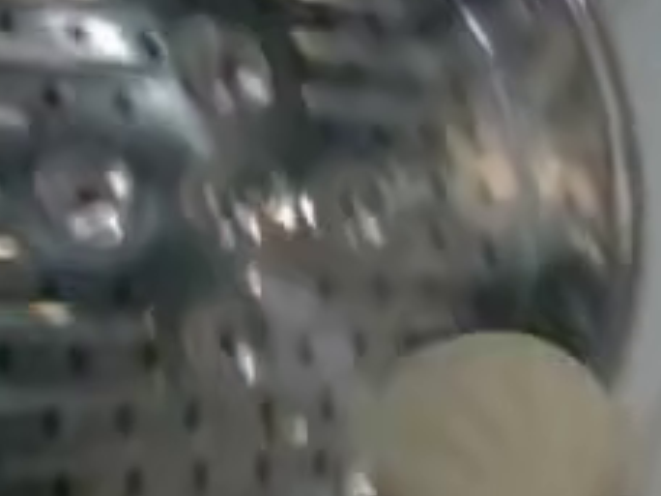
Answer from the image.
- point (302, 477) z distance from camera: 15 inches
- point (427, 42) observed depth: 16 inches
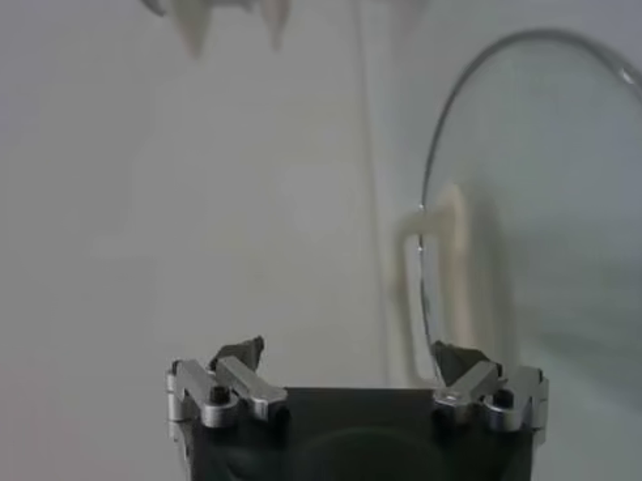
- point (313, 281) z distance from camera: 23 inches
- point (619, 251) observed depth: 7 inches
